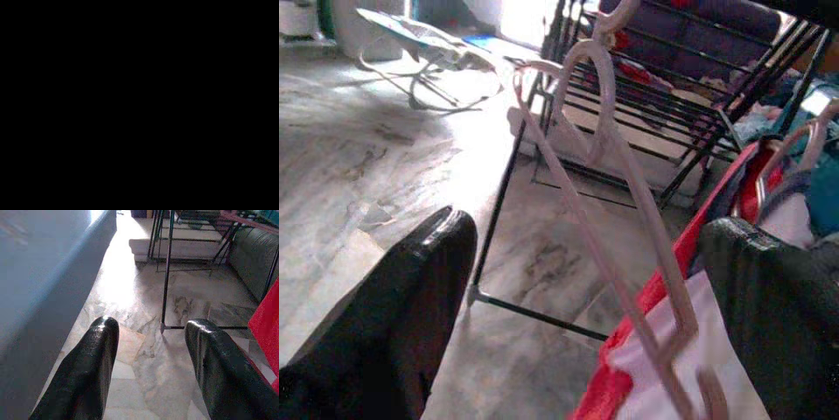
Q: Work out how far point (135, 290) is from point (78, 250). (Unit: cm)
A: 113.0 centimetres
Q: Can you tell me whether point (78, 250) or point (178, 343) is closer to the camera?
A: Point (78, 250)
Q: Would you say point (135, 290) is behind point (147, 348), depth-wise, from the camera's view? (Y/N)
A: Y
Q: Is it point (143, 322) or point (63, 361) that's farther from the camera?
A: Point (143, 322)
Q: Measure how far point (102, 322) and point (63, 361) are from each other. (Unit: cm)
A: 2.7 centimetres
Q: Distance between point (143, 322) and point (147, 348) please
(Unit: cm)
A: 18.5 centimetres
